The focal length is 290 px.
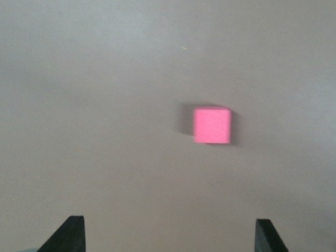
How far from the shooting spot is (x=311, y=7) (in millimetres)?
503

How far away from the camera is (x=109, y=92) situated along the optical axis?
585 mm

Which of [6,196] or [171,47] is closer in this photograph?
[171,47]

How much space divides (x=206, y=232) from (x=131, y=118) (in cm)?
28.2

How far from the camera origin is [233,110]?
55.2 cm

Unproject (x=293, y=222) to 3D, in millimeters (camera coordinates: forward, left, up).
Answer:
(566, -254, -195)

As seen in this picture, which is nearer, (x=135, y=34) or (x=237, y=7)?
(x=237, y=7)

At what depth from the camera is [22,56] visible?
60.2 centimetres

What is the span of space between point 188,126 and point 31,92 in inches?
12.91

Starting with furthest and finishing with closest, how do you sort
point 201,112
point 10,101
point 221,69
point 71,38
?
1. point 10,101
2. point 71,38
3. point 221,69
4. point 201,112

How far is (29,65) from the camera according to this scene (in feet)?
1.977

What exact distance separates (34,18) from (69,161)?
293 mm

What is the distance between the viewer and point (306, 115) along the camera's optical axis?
1.747ft

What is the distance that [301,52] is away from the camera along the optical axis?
517mm

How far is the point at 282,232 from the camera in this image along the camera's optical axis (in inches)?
22.56

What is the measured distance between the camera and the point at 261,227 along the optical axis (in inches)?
5.45

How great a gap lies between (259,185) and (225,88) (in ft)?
0.675

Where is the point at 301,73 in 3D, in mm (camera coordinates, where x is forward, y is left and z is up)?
(523, -249, 98)

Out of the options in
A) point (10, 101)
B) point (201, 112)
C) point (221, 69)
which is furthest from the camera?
point (10, 101)

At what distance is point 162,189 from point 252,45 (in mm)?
335

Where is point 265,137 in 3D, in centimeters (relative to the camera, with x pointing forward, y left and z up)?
(55.1, -18.9, -2.3)

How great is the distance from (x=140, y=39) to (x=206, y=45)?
4.93 inches

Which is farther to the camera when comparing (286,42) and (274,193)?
(274,193)
